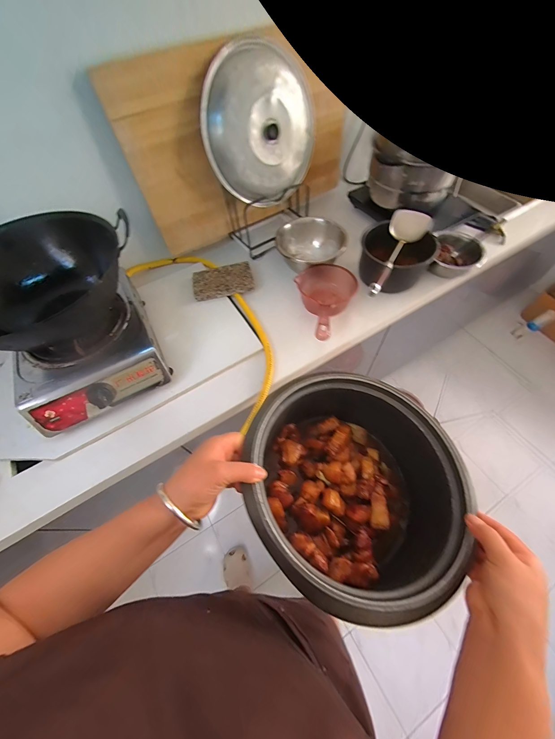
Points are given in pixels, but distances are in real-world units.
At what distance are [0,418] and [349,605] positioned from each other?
31.95 inches

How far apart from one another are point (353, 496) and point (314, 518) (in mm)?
75

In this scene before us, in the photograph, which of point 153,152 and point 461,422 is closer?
point 153,152

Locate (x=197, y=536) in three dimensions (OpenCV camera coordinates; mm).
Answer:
(-345, 718, 1185)

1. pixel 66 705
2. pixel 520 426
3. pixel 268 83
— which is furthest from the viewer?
pixel 520 426

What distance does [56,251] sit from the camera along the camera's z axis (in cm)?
65.9

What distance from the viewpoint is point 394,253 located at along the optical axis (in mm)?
745

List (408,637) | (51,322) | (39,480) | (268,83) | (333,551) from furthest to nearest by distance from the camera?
1. (408,637)
2. (268,83)
3. (39,480)
4. (51,322)
5. (333,551)

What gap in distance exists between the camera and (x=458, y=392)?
1.545m

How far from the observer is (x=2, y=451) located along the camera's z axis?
2.038 ft

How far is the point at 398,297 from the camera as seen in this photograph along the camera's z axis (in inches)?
32.38

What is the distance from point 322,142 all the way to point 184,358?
31.49 inches

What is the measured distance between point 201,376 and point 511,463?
1.508m

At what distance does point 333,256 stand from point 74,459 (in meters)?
0.848

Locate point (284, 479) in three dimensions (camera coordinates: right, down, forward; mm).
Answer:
(11, 175, 442)

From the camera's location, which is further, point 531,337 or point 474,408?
point 531,337

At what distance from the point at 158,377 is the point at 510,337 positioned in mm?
2018

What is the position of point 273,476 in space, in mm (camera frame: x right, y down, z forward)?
(-7, 174, 448)

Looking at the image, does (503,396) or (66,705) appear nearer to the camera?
(66,705)

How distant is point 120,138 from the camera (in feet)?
2.064

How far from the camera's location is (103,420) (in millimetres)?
624

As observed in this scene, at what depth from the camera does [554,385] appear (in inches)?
59.76

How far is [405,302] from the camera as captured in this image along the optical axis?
2.692 ft
